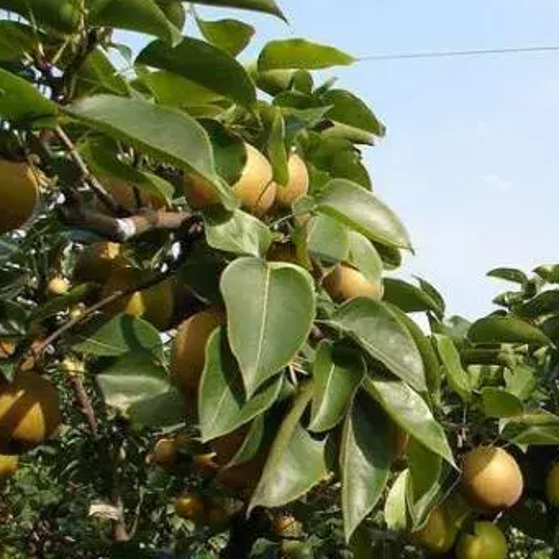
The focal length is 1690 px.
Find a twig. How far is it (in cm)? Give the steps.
Position in the image: (125, 223)
Endpoints: (61, 217), (197, 223)
Apparent span = sqrt((197 - 61)^2 + (223 - 217)^2) = 136 px
Actual span ≈ 10.9 cm
Distance from the camera = focal length * actual span / apparent span = 1690 * 10.9 / 136 = 135.4 cm
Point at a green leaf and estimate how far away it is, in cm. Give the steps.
Position in the image: (154, 133)
Endpoints: (79, 100), (235, 197)
Apparent span = sqrt((235 - 79)^2 + (197 - 100)^2) = 184 px
Actual span ≈ 13.7 cm
Distance from the camera = focal length * actual span / apparent span = 1690 * 13.7 / 184 = 125.8 cm
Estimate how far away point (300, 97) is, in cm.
146.7
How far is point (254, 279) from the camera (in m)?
1.313
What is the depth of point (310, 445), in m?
1.369
